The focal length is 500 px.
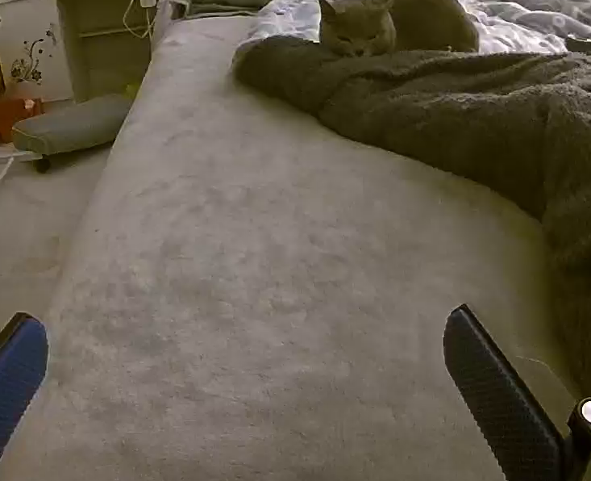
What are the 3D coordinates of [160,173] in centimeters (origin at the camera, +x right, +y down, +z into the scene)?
(-15.5, -7.6, 54.9)

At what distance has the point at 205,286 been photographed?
1.275 feet

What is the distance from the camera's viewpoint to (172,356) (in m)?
0.329

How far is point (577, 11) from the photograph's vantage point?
1.106 metres

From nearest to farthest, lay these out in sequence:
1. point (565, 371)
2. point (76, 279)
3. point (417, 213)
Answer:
1. point (565, 371)
2. point (76, 279)
3. point (417, 213)

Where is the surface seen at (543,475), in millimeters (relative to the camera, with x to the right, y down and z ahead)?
(43, 42, 72)

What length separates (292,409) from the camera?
0.292 m

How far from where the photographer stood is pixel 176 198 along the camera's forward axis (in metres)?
0.502

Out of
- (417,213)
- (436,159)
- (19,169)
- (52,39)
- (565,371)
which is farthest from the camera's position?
(52,39)

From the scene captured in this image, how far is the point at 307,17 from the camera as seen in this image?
1.065 m

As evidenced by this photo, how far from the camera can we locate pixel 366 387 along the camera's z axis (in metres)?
0.304

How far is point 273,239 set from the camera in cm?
43.7

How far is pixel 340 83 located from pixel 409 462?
482 mm

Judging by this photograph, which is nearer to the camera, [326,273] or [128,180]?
[326,273]

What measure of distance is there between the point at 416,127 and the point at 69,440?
0.452m

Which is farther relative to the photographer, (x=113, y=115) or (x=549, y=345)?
(x=113, y=115)

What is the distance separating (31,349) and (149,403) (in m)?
0.214

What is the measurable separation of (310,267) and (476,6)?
119.6cm

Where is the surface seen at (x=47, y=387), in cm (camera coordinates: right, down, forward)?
(-16.9, 10.9, 30.6)

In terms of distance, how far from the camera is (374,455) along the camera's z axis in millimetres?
265

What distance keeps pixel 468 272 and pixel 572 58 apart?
0.358 metres

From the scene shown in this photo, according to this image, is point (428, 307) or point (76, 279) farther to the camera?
point (76, 279)

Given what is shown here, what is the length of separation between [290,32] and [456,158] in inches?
22.75
